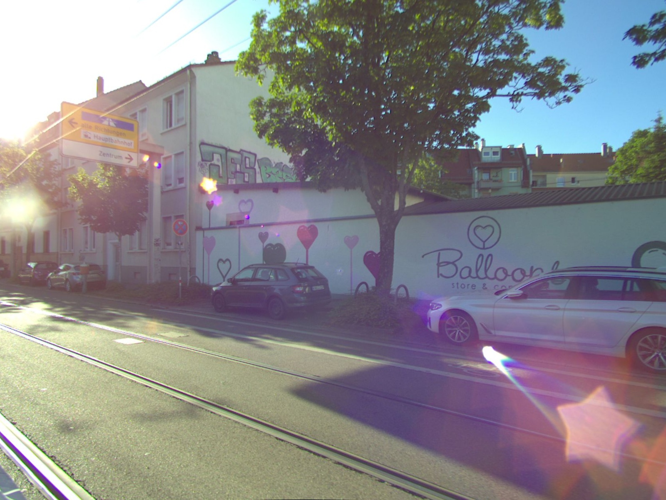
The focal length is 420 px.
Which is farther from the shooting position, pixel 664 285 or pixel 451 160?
pixel 451 160

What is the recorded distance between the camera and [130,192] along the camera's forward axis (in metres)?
18.1

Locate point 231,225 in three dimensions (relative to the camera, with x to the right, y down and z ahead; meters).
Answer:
(-4.60, -1.10, 18.58)

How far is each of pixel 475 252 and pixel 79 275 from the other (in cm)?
1875

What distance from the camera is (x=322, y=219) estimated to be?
1526cm

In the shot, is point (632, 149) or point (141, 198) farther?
point (632, 149)

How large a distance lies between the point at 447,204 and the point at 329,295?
674 cm

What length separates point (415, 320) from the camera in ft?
33.2

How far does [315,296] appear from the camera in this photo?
1111 cm

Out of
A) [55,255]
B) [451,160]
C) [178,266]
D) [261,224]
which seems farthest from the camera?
[55,255]

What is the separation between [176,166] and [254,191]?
6117mm

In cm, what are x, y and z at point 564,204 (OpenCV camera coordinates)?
(553, -105, 1030)

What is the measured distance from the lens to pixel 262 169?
23.2 meters

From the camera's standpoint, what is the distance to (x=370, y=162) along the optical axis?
1030cm

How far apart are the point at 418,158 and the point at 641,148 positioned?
42460 mm

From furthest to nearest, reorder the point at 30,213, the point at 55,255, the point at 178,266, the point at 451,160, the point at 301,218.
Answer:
the point at 55,255, the point at 30,213, the point at 178,266, the point at 301,218, the point at 451,160

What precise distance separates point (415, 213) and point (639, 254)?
20.9 ft

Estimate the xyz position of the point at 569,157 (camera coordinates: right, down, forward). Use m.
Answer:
(34.66, -13.22, 63.41)

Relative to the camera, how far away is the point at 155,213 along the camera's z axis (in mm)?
17965

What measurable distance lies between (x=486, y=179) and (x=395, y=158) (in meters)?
55.8

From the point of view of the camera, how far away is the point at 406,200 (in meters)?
10.1

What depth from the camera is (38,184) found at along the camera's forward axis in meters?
28.2

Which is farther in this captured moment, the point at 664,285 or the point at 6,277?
the point at 6,277
